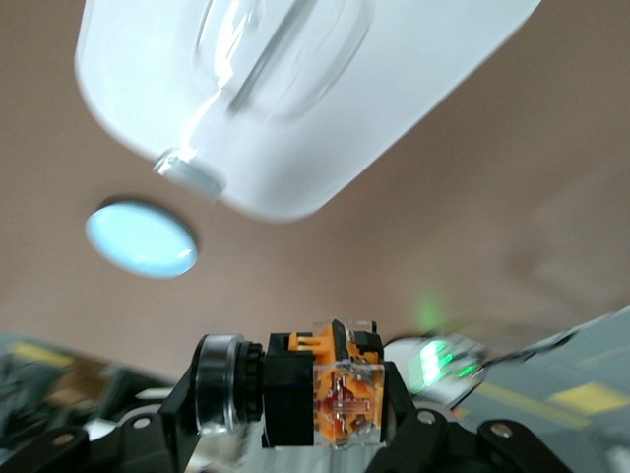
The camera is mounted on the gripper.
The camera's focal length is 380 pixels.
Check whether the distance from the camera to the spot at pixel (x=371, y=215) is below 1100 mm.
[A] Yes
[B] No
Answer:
A
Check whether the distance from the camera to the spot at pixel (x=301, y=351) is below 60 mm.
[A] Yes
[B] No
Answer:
B
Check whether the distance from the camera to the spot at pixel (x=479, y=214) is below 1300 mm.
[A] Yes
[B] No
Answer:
A
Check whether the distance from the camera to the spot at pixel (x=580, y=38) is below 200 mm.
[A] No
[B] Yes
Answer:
A
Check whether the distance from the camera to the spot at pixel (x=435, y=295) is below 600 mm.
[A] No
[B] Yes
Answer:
A
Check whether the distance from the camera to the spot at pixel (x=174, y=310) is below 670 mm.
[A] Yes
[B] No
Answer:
B
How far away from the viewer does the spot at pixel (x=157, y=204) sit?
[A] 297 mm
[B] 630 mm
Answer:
B
